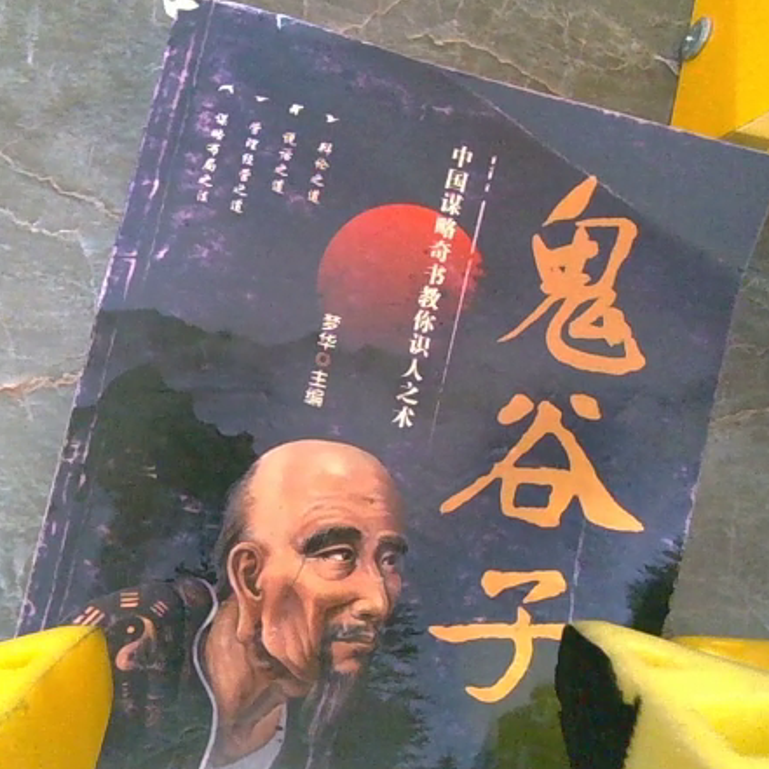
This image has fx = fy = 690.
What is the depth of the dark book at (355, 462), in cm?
16.0
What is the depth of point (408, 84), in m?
0.159
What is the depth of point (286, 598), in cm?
15.4
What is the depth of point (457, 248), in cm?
16.1
